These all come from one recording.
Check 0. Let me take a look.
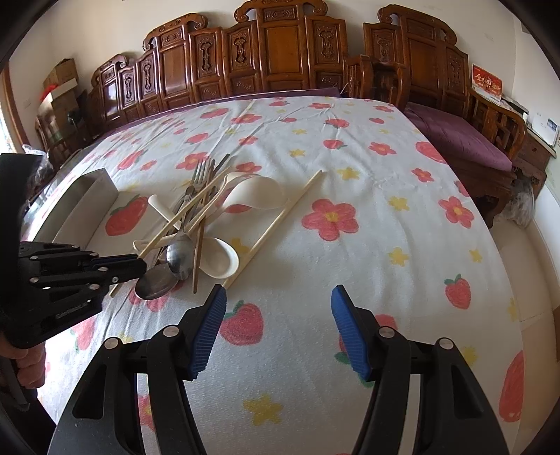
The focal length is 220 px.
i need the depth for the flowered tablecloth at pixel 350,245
around 18.6 cm
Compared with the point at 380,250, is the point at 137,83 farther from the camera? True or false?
true
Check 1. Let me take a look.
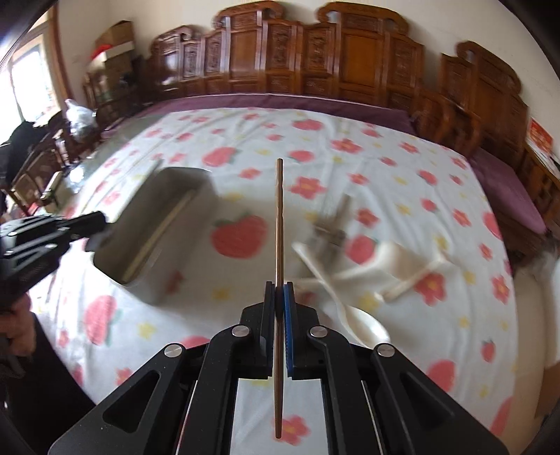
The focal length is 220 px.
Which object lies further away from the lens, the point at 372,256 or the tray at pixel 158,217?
the tray at pixel 158,217
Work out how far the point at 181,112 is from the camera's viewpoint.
around 68.3 cm
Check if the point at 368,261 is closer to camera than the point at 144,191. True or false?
true
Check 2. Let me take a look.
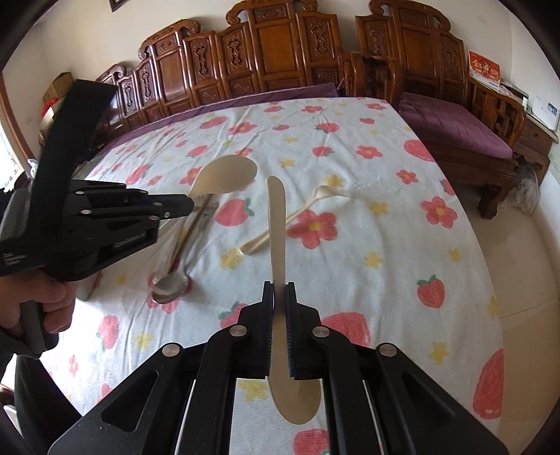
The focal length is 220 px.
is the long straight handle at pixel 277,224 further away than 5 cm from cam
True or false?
true
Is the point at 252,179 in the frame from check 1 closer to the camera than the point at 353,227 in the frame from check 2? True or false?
false
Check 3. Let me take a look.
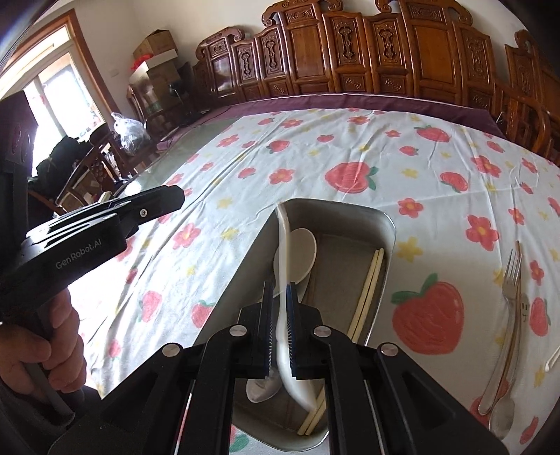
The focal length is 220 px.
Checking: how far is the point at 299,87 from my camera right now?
around 107.5 cm
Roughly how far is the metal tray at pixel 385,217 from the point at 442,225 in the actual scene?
around 10.9 cm
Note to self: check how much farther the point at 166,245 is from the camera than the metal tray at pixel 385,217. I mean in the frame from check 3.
around 15.4 cm
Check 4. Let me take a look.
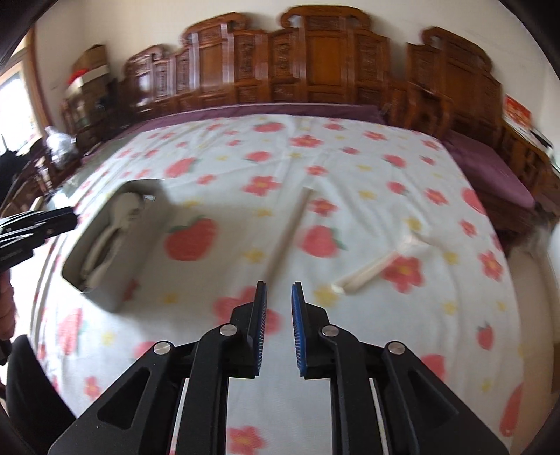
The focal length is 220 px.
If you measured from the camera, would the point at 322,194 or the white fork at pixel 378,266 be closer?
the white fork at pixel 378,266
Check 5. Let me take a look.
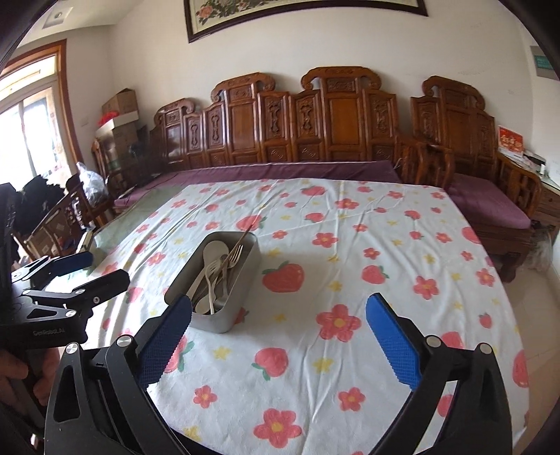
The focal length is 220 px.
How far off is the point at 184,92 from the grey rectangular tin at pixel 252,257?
around 179.7 cm
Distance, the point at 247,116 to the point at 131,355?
around 158.9 cm
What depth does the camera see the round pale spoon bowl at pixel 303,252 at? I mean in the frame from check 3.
around 19.7 cm
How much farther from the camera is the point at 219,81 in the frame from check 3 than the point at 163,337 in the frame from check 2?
113.5 cm
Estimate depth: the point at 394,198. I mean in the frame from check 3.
around 25.6 cm
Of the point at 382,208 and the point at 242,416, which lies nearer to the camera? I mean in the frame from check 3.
the point at 242,416
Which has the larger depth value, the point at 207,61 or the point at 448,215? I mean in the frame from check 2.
the point at 207,61
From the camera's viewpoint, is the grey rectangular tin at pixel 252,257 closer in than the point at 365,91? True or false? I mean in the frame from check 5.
true
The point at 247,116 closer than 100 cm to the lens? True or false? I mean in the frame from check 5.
false
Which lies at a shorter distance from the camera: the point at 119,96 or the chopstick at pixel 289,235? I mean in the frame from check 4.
the chopstick at pixel 289,235
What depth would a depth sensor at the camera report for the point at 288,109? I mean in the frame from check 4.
around 95.3 cm
